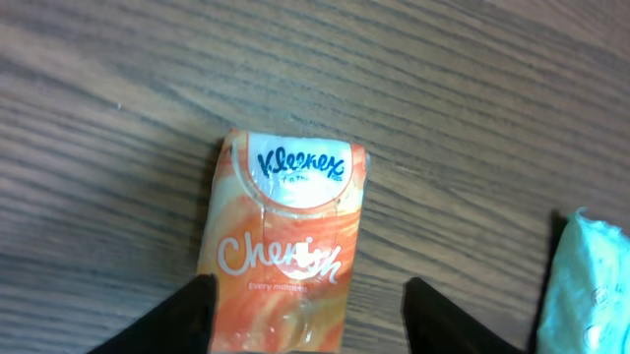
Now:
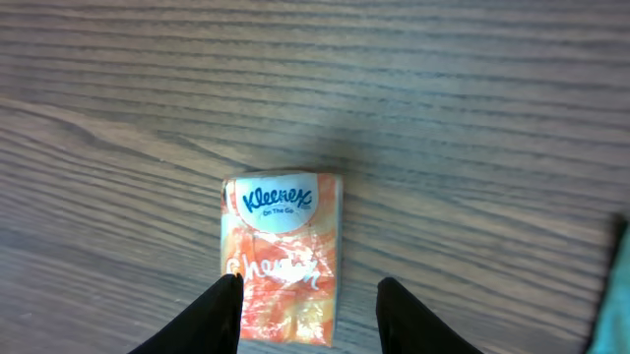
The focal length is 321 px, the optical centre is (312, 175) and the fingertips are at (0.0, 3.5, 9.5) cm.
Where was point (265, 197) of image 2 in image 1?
[289, 159]
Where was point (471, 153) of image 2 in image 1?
[465, 148]
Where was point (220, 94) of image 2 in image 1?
[219, 36]
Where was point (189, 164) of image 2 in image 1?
[164, 119]
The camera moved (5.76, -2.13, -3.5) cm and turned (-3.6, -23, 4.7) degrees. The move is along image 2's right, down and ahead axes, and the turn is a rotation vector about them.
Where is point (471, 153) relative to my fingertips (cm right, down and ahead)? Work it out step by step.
In image 1: (465, 148)
Lens distortion: small
Without the rotation = (465, 148) rotated by (3.6, 23, -4.7) degrees = (672, 90)
Disparity in x = 672 - 471 = 201 px
Pixels from centre = 672 - 312 = 360 px
Depth = (focal length * move right - pixels from centre * move ahead) / disparity = (321 * 5.76 - 360 * (-3.5)) / 201 = (1848.96 - (-1260)) / 201 = 3108.96 / 201 = 15.5 cm
Right of the camera = (x - centre x) * depth / focal length = (471 - 312) * 15.5 / 321 = 7.7 cm
Down from the camera = (y - centre y) * depth / focal length = (153 - 175) * 15.5 / 321 = -1.1 cm
Offset = (right, down, depth) - fingertips = (7.7, -1.1, 15.5) - (0.0, 3.5, 9.5) = (7.7, -4.6, 6.0) cm
Between the fingers? no
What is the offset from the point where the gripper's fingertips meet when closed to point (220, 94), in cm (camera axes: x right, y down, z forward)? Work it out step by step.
In image 1: (219, 36)
Lens distortion: small
Without the rotation = (219, 36) rotated by (3.6, 23, -4.7) degrees = (338, 20)
Disparity in x = 338 - 220 = 118 px
Pixels from centre = 338 - 312 = 26 px
Depth = (focal length * move right - pixels from centre * move ahead) / disparity = (321 * 5.76 - 26 * (-3.5)) / 118 = (1848.96 - (-91)) / 118 = 1939.96 / 118 = 16.4 cm
Right of the camera = (x - centre x) * depth / focal length = (220 - 312) * 16.4 / 321 = -4.7 cm
Down from the camera = (y - centre y) * depth / focal length = (94 - 175) * 16.4 / 321 = -4.1 cm
Offset = (right, down, depth) - fingertips = (-4.7, -4.1, 16.4) - (0.0, 3.5, 9.5) = (-4.7, -7.6, 6.9) cm
Between the fingers? no
